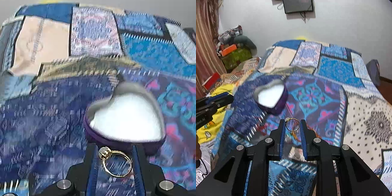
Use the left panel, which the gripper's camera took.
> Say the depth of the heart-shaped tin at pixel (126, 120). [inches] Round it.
9
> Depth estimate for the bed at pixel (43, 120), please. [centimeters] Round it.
23
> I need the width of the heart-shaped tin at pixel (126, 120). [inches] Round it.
4
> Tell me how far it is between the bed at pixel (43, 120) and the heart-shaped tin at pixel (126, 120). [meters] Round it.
0.11
